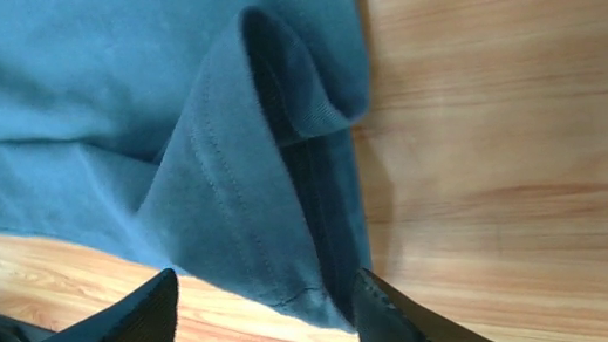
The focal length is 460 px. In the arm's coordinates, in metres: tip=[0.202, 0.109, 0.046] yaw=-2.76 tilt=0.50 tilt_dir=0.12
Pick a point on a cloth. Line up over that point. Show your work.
Cloth: at (147, 100)
Spot straight below the gripper: (271, 270)
Offset right in the image ≈ -0.068 m
Offset up in the image ≈ 0.032 m
Image right, in the arm's axes = (cos(yaw), sin(yaw)) = (cos(-2.76), sin(-2.76)) = (-0.928, -0.372)
Image up, in the arm's axes = (-sin(yaw), cos(yaw)) = (0.372, -0.928)
Move = offset right · image right + offset up · image up = -0.068 · (-0.928, -0.372) + 0.032 · (0.372, -0.928) = (0.075, -0.004) m
Goal = tip + move = (0.202, 0.109) + (0.075, -0.004) = (0.277, 0.105) m
Distance to move = √(0.075² + (-0.004)²) = 0.075 m
Lined up before moving (within 0.02 m)? 0.075 ≥ 0.02, so no
